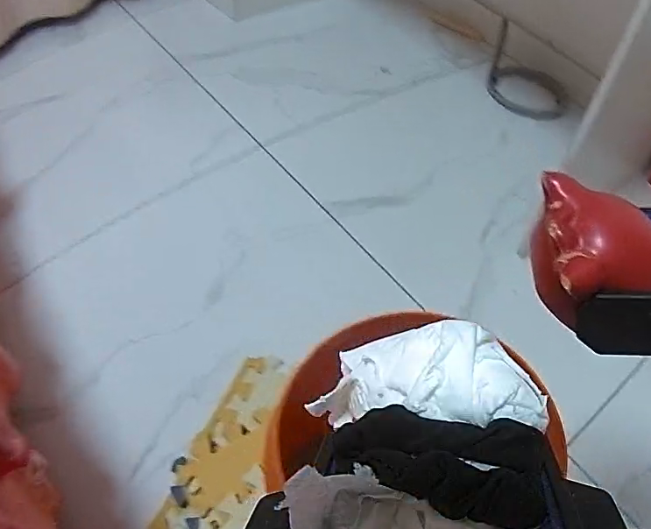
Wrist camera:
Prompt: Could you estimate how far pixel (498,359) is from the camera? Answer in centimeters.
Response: About 9.0 cm.

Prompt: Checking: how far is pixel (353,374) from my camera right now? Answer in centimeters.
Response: Somewhere near 10.2 cm.

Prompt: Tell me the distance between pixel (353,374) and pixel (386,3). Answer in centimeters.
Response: They're about 162.1 cm apart.

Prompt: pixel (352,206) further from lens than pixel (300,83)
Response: no

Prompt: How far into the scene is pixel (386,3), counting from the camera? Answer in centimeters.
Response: Somewhere near 149.6 cm.

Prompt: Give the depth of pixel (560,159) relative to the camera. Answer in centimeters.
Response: That's 109.2 cm.

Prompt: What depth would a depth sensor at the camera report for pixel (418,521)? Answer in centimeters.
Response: Estimated at 7.8 cm.

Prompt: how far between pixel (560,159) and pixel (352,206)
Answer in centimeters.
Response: Close to 49.2 cm.

